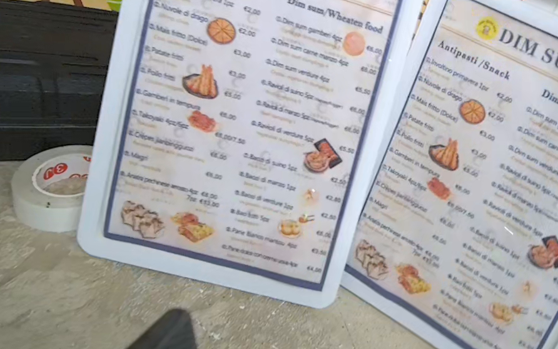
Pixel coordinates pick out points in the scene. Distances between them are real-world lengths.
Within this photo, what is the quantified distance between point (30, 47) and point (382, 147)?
10.66 inches

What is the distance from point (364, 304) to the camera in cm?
32.2

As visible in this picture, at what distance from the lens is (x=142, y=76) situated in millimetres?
269

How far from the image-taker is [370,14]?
0.793ft

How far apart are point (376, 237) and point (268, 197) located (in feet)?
0.264

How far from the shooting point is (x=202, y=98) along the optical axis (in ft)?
0.899

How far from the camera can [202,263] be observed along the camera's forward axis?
0.308 m

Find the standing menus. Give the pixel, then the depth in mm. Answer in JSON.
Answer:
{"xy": [465, 278], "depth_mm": 277}

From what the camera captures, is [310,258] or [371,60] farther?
[310,258]

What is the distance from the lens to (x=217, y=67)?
10.52 inches

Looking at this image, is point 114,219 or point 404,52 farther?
point 114,219

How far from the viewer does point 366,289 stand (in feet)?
1.044

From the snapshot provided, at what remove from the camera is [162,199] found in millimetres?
299

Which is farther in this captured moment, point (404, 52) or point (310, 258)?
point (310, 258)

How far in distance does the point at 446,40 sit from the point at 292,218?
0.149 m

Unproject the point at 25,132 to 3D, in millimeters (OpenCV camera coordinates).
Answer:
(-169, -32, 348)

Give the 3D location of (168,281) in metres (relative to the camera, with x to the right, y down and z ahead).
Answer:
(-0.065, 0.061, 0.314)

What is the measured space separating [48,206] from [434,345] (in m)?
0.269
